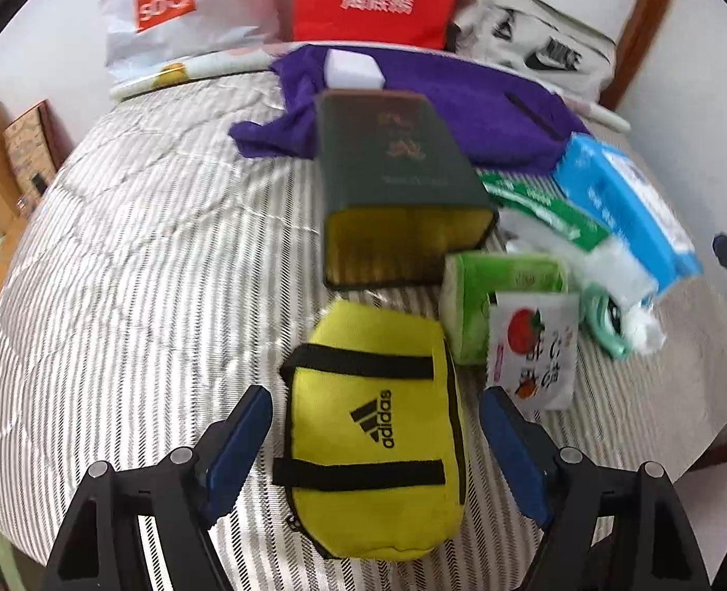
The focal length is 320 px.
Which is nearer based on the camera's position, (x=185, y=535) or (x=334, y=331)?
(x=185, y=535)

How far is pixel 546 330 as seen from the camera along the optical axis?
140mm

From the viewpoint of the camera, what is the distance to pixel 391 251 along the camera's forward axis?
0.149m

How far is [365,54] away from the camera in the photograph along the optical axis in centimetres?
31.2

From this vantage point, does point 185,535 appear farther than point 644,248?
No

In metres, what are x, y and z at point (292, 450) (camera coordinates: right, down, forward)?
(-0.028, 0.058, 0.110)

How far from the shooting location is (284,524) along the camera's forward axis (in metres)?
0.112

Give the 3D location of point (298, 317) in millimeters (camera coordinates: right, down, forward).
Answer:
(-33, 11, 163)

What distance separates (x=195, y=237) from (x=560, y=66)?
0.577m

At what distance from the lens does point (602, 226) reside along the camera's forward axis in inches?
6.62

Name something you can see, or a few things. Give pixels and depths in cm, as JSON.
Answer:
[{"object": "small green box", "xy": [491, 297], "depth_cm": 13.7}, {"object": "dark green book", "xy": [392, 162], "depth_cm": 13.6}, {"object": "tomato sachet", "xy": [532, 350], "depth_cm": 13.9}]

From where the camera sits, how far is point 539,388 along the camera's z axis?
0.144m

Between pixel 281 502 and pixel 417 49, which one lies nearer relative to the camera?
pixel 281 502

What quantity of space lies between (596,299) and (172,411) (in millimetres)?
224

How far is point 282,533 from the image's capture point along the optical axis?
109mm

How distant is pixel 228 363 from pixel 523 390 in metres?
0.148

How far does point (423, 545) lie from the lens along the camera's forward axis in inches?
3.57

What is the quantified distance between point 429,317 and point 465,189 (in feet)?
0.232
